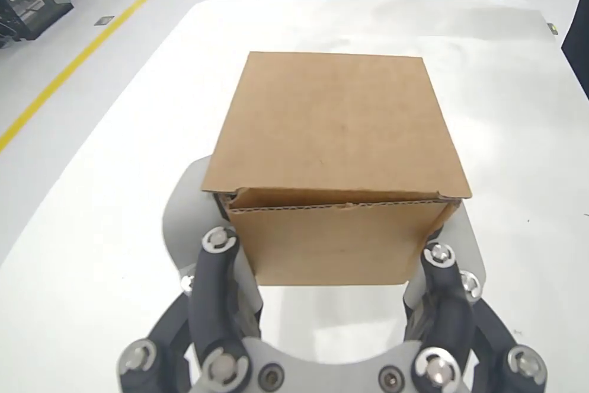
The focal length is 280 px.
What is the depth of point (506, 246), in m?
0.232
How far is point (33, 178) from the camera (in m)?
1.178
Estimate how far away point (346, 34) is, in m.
0.421
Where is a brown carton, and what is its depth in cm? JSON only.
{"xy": [333, 171], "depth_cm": 9.1}
